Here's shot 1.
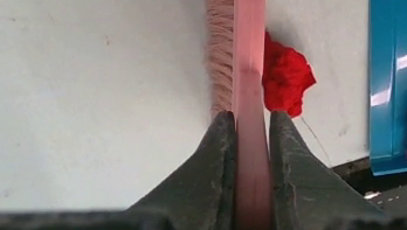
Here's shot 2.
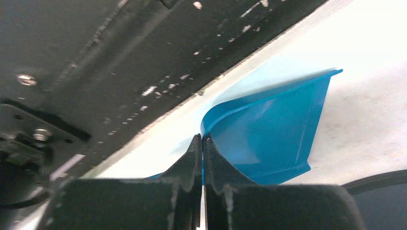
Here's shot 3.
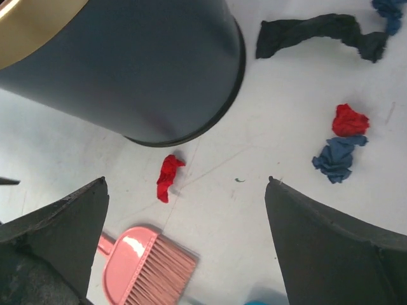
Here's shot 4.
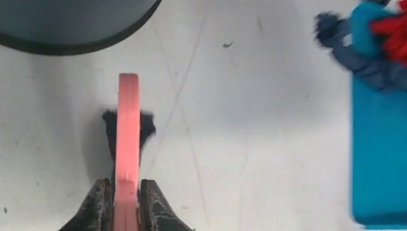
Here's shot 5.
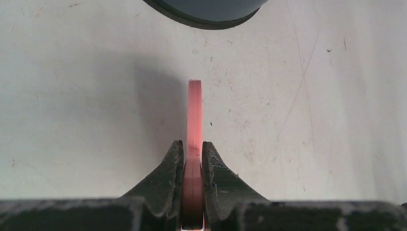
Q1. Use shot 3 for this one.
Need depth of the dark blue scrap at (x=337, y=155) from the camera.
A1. The dark blue scrap at (x=337, y=155) sits about 29.8cm away.

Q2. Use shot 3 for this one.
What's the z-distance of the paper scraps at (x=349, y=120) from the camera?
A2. Around 30.1cm.

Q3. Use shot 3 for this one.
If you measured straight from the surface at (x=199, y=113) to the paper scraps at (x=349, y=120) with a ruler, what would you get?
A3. Just about 16.4cm.

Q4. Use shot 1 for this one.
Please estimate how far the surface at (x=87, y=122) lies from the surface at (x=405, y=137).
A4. Roughly 19.9cm in a straight line.

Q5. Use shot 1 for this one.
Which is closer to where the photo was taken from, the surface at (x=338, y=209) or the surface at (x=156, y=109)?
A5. It's the surface at (x=338, y=209).

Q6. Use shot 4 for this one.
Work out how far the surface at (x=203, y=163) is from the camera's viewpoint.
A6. The camera is 38.6cm from the surface at (x=203, y=163).

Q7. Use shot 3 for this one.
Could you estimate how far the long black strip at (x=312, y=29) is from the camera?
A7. That's 32.2cm.

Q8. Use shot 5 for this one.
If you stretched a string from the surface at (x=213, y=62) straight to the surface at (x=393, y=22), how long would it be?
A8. roughly 44.3cm

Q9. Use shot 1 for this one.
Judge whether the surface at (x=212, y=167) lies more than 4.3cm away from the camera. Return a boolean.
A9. True

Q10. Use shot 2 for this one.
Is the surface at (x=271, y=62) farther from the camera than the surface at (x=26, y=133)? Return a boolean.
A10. False

